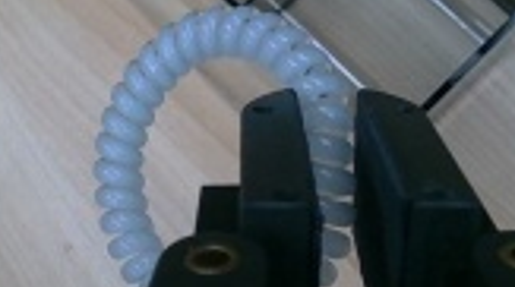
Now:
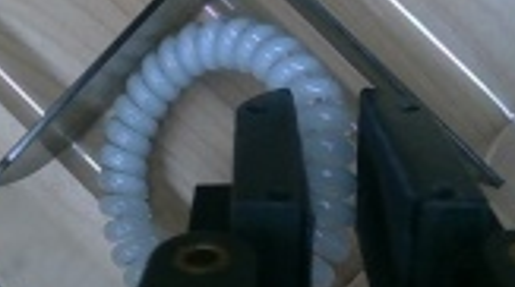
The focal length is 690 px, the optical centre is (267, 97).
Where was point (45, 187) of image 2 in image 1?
hidden
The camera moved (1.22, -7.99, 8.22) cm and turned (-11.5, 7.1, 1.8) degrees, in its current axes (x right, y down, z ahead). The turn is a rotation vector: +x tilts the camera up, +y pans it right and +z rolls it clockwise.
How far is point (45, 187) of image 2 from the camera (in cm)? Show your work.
Match in image 1: hidden, so can't triangulate
Depth ~ 13.8 cm
